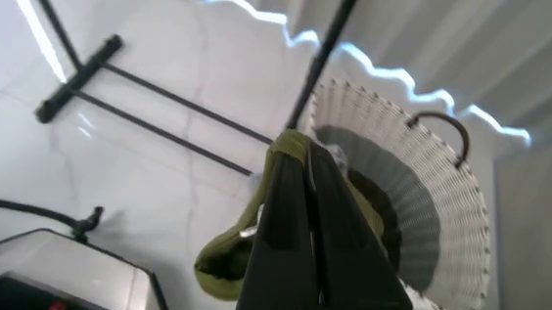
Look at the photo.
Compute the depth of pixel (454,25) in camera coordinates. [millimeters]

1122

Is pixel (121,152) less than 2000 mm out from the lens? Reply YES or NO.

YES

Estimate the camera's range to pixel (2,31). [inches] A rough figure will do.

43

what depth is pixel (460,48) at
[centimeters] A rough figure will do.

116

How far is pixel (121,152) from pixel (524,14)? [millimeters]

1358

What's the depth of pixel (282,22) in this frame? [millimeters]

1392

